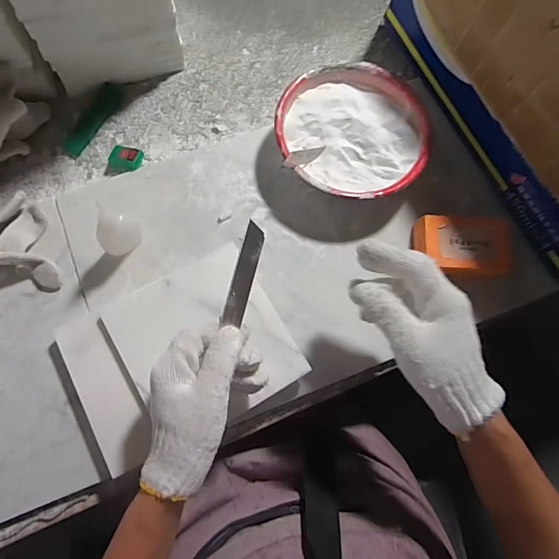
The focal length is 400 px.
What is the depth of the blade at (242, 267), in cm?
32.7
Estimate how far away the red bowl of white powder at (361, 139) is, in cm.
45.5
